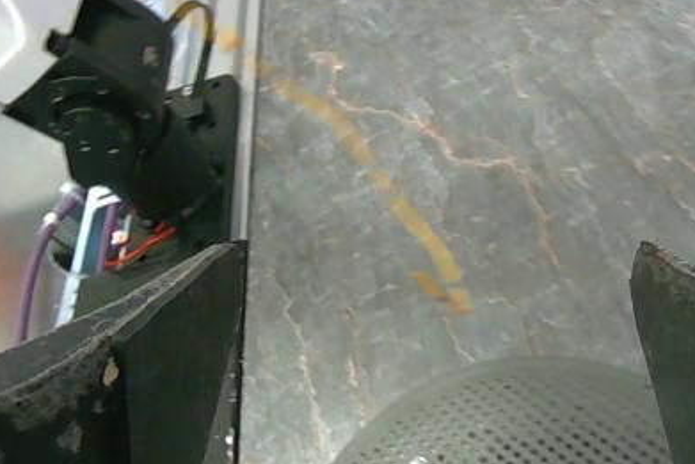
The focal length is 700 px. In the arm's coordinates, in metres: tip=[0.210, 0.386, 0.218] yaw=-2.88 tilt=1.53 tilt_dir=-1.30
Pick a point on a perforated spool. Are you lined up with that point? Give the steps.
Perforated spool: at (500, 454)
Spot straight below the gripper: (522, 451)
Offset right in the picture ≈ -0.009 m
Offset up in the picture ≈ 0.000 m
Picture right, in the arm's axes = (cos(yaw), sin(yaw)) = (cos(-2.88), sin(-2.88)) = (-0.966, -0.259)
Picture up, in the arm's axes = (-sin(yaw), cos(yaw)) = (0.259, -0.966)
Move = offset right × picture right + offset up × picture up = -0.009 × (-0.966, -0.259) + 0.000 × (0.259, -0.966) = (0.009, 0.002) m
Target = tip + move = (0.210, 0.386) + (0.009, 0.002) = (0.219, 0.388) m
Distance to move = √(0.009² + 0.002²) = 0.009 m
Lined up (within 0.02 m)? 0.009 < 0.02, so yes
